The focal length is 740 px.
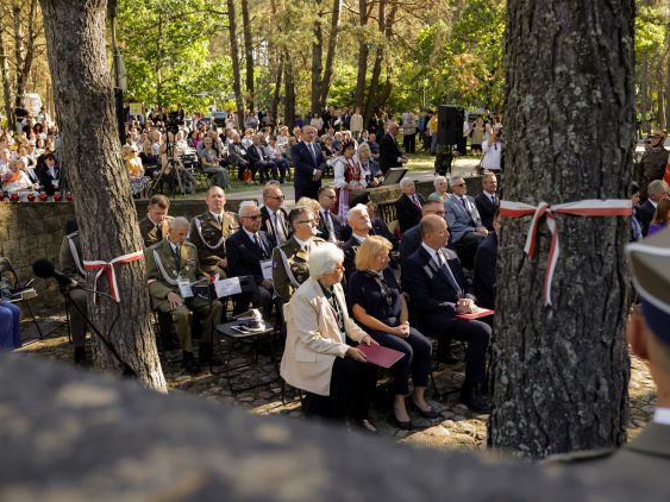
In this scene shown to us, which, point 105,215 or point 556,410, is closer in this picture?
point 556,410

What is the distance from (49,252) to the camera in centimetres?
927

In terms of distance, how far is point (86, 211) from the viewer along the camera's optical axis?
510 cm

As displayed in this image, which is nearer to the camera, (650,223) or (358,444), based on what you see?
(358,444)

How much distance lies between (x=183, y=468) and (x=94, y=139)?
4.83 metres

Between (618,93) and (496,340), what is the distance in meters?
1.23

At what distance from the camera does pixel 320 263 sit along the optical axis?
549cm

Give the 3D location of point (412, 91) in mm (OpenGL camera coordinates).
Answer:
(3643, 7544, -34869)

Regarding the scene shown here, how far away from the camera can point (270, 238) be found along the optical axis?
27.4 feet

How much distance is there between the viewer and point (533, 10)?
310cm

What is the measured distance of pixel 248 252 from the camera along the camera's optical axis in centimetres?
790

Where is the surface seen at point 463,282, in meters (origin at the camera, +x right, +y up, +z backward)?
(1.19, -0.29, -6.89)

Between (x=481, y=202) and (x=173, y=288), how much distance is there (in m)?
4.98

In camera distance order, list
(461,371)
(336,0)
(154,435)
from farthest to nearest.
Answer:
(336,0) → (461,371) → (154,435)

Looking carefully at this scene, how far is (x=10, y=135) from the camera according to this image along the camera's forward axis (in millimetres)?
22327

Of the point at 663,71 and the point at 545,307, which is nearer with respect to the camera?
the point at 545,307

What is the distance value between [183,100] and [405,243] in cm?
2828

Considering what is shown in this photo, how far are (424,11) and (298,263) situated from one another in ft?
73.7

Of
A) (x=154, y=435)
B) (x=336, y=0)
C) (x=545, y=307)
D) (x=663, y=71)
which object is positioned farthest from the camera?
(x=663, y=71)

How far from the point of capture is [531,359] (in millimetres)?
3353

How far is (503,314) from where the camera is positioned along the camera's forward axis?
3449 mm

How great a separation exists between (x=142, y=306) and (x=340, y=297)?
154cm

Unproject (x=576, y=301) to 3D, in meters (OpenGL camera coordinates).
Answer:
(1.05, -0.22, -3.24)
